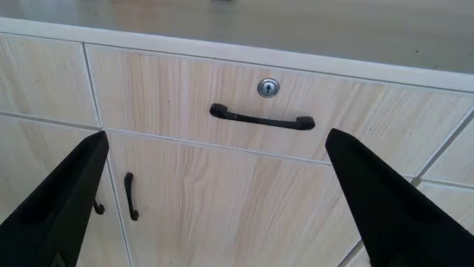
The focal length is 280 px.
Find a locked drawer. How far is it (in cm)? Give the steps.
Location: (269, 87)
Edges: (94, 86), (445, 135)
Size in pixels = sqrt((445 - 94)^2 + (135 - 86)^2) = 354 px
True size: about 41.3 cm
Distance from the camera = focal length * true size / size in pixels = 280 * 41.3 / 354 = 32.7 cm
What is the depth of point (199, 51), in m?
0.294
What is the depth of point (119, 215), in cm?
51.7
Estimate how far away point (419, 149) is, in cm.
33.7
